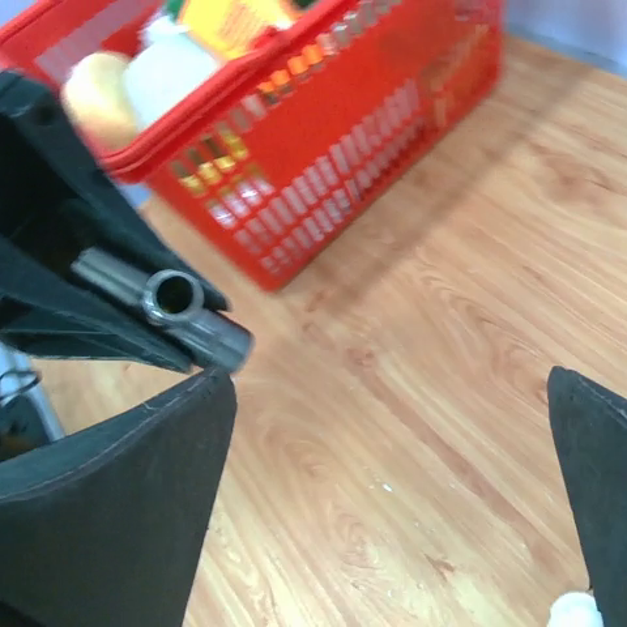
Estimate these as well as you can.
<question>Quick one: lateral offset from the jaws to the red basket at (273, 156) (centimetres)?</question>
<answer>10.0 centimetres left, roughly.</answer>
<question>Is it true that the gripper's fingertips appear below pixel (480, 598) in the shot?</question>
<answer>No.</answer>
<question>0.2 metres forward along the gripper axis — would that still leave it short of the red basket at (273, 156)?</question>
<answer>yes</answer>
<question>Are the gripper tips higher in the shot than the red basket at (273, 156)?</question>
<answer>No.</answer>
